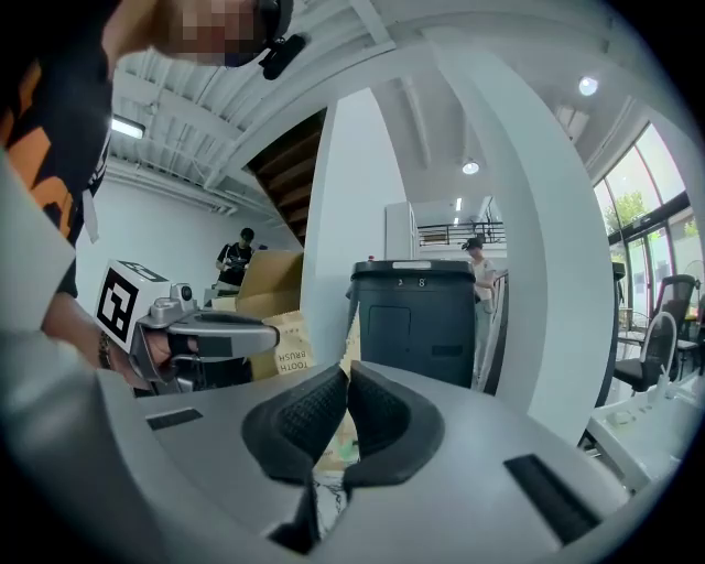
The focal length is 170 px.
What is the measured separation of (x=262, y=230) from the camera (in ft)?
11.322

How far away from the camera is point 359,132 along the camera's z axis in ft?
3.991

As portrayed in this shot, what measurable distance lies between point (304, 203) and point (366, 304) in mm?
2018

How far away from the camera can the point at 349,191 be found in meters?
1.055

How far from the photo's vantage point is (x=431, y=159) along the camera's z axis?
3.873m

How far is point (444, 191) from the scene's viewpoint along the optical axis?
15.627 feet

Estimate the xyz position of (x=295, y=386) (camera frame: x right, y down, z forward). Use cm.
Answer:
(-2.6, 5.0, 6.7)

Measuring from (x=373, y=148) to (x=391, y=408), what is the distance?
2095 millimetres

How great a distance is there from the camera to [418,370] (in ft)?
1.785

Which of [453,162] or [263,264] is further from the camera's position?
[453,162]

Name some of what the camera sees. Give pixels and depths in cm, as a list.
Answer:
- dark bin (416, 321): 57.6 cm

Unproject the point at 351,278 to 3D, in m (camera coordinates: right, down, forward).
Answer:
(0.001, 0.000, 0.714)

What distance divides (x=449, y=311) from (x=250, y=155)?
238.4 cm

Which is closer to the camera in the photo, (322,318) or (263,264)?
(263,264)

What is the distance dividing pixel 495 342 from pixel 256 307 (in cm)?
127.7

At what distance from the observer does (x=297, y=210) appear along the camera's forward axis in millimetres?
2321

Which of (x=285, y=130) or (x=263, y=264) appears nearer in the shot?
(x=263, y=264)

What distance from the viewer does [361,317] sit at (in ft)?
2.162
